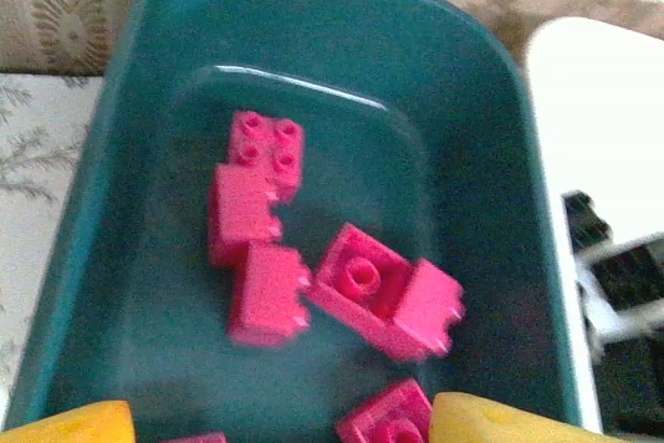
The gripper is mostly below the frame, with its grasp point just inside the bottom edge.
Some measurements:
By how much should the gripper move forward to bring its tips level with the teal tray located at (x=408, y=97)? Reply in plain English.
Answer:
The axial distance from the jaws to the teal tray is 18.5 cm.
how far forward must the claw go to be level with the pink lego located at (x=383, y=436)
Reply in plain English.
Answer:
The approach depth from the fingertips to the pink lego located at (x=383, y=436) is about 5.9 cm.
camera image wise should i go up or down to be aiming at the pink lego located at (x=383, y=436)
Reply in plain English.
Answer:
Judging by the wrist camera, the tool tip reaches alignment with the pink lego located at (x=383, y=436) by moving down.
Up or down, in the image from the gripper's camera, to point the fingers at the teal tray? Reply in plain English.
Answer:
Going by the hand-eye camera, the hand must shift toward the teal tray up.
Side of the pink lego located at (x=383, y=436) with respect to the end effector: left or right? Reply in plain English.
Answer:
The pink lego located at (x=383, y=436) lies to the gripper's right.
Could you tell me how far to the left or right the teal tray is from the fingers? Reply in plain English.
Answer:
The lateral offset of the teal tray from the gripper fingertips is 6.7 cm right.
